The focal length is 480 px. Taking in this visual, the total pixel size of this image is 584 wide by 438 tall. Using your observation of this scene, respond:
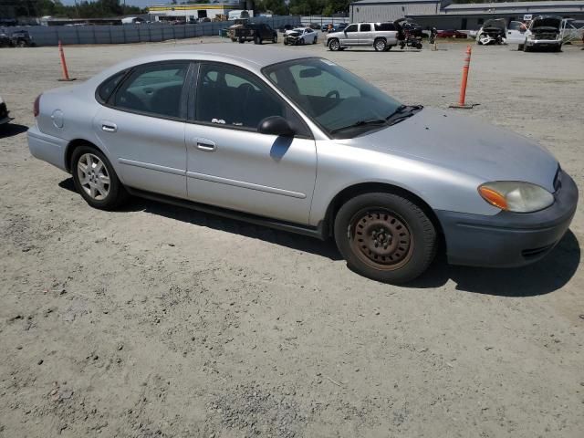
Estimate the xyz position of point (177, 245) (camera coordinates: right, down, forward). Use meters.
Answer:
(-1.00, 0.23, 4.25)

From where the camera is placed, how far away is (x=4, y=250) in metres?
4.15

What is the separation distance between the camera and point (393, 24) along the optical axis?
104 feet

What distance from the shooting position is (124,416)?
2451mm

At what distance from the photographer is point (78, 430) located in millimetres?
2369

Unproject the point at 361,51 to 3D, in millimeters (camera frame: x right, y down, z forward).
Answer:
(4492, -10775, 31188)

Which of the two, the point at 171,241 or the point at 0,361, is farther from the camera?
the point at 171,241

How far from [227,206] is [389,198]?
1433mm

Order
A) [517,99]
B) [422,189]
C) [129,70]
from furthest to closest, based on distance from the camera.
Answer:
[517,99]
[129,70]
[422,189]

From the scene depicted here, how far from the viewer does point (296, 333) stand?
3.07 metres

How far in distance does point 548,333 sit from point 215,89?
9.97 feet

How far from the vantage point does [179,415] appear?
8.05 ft

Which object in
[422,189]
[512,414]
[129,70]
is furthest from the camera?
[129,70]

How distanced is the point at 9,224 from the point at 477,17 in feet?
214

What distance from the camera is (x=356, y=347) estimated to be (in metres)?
2.93

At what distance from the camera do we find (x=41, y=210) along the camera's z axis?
4988 mm

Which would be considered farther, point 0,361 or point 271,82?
point 271,82

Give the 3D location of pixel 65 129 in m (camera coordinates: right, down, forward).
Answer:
(-2.23, -0.89, 4.77)

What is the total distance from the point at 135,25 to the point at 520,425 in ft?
175

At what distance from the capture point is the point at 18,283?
3645 mm

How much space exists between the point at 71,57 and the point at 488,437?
28.9 m

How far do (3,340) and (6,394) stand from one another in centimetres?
53

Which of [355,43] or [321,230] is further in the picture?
[355,43]
